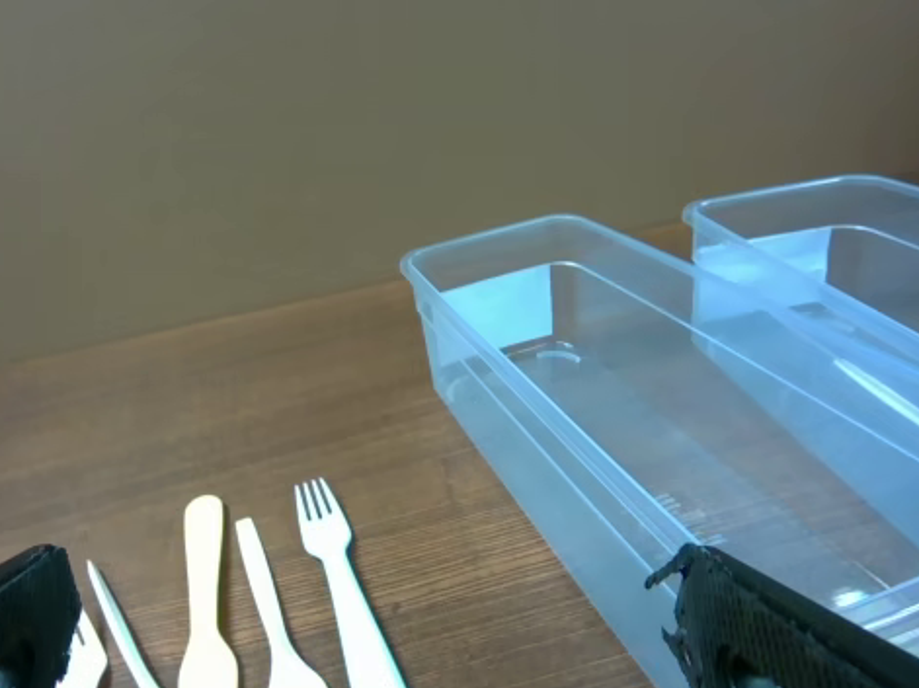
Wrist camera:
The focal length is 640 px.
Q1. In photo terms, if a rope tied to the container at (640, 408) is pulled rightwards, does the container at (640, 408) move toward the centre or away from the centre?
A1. away from the centre

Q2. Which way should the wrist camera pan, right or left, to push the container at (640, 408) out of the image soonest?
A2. left

